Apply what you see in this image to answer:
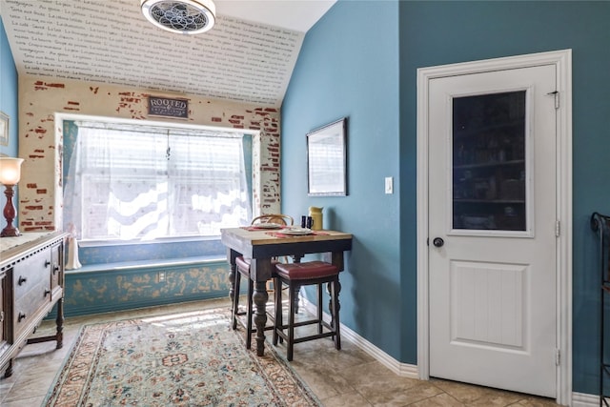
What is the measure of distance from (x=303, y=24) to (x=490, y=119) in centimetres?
227

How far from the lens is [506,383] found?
2.02 m

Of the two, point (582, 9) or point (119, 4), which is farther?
point (119, 4)

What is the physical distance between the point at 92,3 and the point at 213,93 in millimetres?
1406

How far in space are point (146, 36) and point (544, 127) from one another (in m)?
3.46

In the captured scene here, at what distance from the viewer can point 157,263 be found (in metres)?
3.80

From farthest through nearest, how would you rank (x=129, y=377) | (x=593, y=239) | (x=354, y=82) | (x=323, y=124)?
1. (x=323, y=124)
2. (x=354, y=82)
3. (x=129, y=377)
4. (x=593, y=239)

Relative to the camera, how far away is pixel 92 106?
11.7 feet

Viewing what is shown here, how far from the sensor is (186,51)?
3500 millimetres

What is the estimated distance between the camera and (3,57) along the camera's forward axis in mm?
2891

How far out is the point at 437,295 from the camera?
7.10 feet

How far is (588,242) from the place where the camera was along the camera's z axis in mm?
1852

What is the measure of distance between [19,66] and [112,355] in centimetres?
289

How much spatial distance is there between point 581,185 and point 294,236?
5.93 ft

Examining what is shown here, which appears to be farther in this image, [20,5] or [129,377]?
[20,5]

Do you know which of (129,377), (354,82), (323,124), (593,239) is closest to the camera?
(593,239)

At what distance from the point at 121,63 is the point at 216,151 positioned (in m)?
1.44

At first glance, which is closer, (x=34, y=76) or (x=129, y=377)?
(x=129, y=377)

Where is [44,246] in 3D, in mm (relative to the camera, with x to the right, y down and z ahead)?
(-1650, 271, 2096)

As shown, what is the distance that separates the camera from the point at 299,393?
2.01m

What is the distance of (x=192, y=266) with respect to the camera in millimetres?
3854

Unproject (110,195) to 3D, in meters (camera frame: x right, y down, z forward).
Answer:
(-2.31, -0.09, 3.93)

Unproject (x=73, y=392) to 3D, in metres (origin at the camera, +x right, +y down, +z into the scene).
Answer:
(-1.40, 1.14, 2.01)
